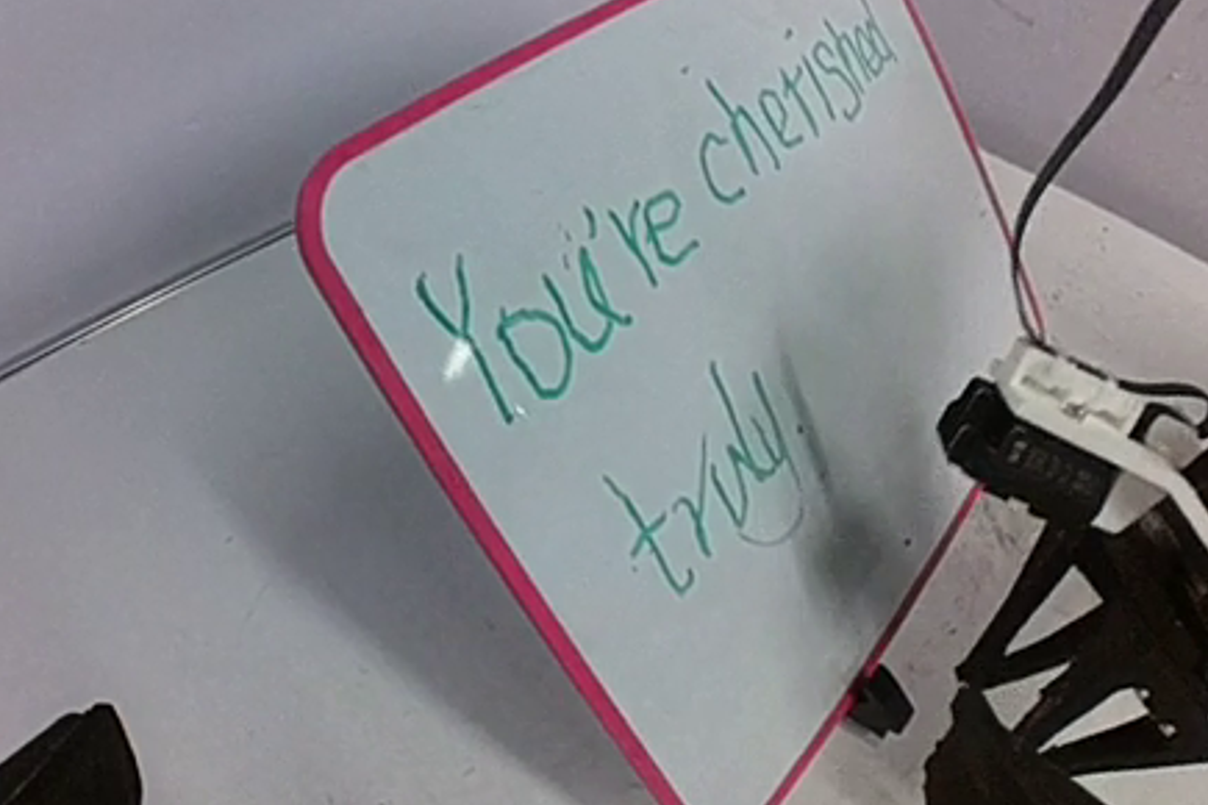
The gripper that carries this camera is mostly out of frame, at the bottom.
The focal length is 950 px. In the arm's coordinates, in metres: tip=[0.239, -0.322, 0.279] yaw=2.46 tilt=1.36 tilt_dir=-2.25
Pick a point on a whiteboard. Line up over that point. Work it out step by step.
Whiteboard: pixel (665, 276)
Where the gripper would land: below the image
Offset right in the image ≈ 0.041 m
Offset up in the image ≈ 0.206 m
Image right, in the arm's axes = (cos(yaw), sin(yaw)) = (cos(2.46), sin(2.46)) = (-0.777, 0.630)
Image up, in the arm's axes = (-sin(yaw), cos(yaw)) = (-0.630, -0.777)
Move = offset right * image right + offset up * image up = 0.041 * (-0.777, 0.630) + 0.206 * (-0.630, -0.777) = (-0.162, -0.134) m
New position = tip + move = (0.239, -0.322) + (-0.162, -0.134) = (0.077, -0.456) m
Length of the move = sqrt((-0.162)^2 + (-0.134)^2) = 0.210 m
Lined up to begin with (within 0.02 m)? 0.210 >= 0.02, so no
